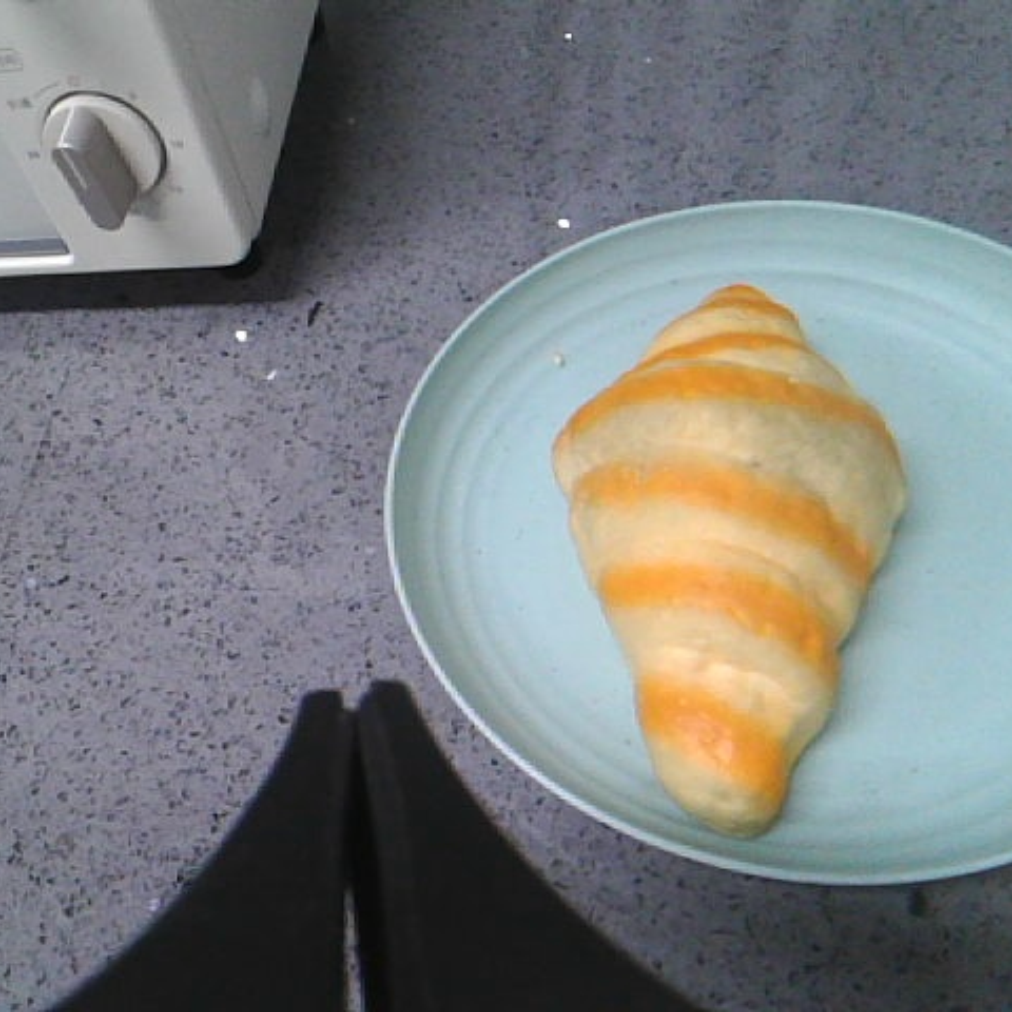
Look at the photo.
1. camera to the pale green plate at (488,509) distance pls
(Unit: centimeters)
30.1 centimeters
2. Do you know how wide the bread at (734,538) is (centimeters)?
7.7 centimeters
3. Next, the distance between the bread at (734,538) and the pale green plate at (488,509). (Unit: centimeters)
8.1 centimeters
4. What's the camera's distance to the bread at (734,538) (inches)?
9.3 inches
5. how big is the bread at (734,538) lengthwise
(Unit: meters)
0.115 meters
